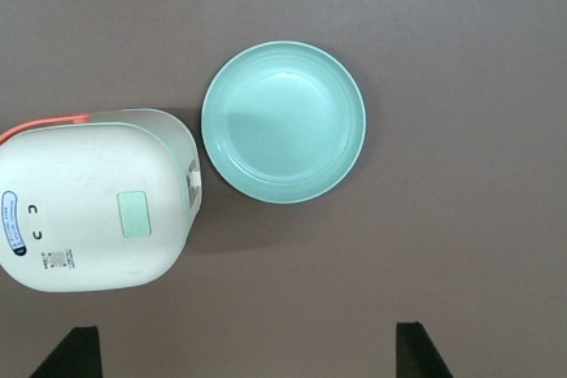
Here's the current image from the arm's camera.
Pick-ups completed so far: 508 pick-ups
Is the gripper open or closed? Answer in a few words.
It is open.

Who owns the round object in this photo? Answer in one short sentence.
The photo can't tell who owns it.

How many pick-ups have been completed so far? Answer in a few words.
508 pick-ups

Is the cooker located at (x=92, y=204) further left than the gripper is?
yes

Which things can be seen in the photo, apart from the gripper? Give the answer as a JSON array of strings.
["mint-green plate", "white rounded appliance with a red-orange handle"]

